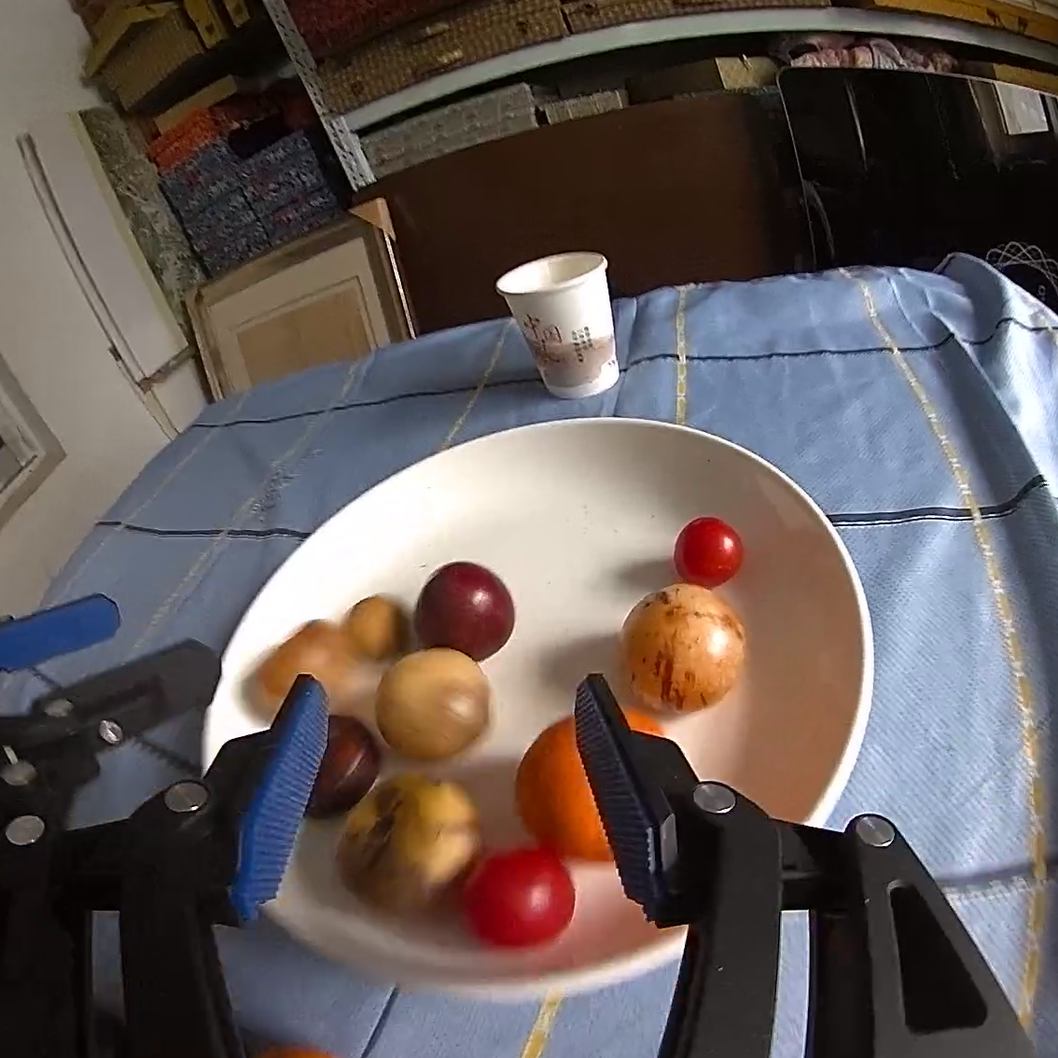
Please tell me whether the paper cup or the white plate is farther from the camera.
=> paper cup
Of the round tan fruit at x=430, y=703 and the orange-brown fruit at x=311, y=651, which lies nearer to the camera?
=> round tan fruit
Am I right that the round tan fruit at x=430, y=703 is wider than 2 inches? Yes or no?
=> No.
